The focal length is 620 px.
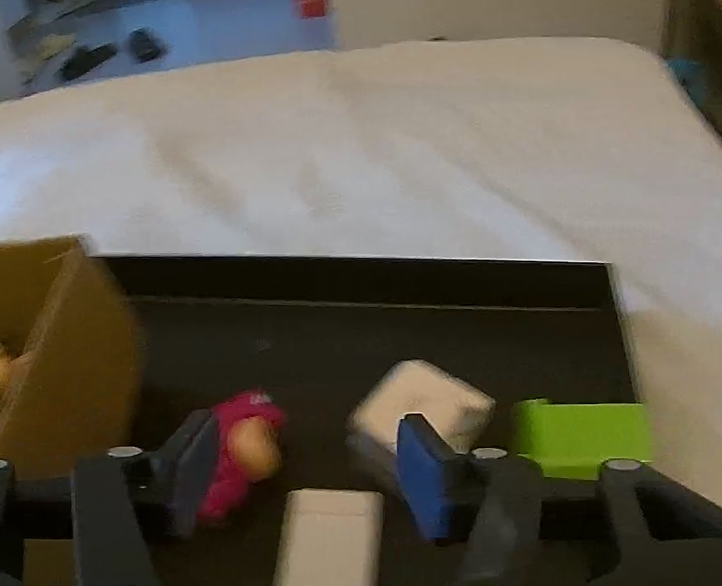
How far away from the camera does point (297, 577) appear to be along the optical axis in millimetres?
218

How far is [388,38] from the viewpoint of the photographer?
148.9cm

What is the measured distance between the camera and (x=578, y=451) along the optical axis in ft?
0.710

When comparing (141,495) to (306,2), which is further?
(306,2)

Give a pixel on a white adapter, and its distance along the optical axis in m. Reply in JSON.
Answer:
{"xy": [331, 539], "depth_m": 0.228}

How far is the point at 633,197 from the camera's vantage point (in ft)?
1.303

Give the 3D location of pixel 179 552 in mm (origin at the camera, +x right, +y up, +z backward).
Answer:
(-76, -113, -243)

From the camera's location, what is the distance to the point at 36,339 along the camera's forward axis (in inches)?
8.36

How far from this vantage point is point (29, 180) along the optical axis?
511 mm

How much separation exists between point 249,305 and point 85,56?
194.6cm

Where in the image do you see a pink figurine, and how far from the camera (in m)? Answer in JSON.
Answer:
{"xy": [243, 460], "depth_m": 0.248}

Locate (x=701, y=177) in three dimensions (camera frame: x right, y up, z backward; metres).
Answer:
(0.252, 0.083, -0.402)

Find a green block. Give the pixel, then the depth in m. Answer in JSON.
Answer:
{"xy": [579, 435], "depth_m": 0.222}

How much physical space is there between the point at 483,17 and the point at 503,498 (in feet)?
5.112

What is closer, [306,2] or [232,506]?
[232,506]

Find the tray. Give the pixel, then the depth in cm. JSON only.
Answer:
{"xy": [372, 300], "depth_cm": 33.7}

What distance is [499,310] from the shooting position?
1.074ft

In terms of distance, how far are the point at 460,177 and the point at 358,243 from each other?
0.099m

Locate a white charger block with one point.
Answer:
(421, 406)

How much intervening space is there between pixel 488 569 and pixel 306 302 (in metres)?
0.284

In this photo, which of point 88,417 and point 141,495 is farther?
point 88,417

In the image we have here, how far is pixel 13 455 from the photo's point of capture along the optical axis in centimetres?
19.1
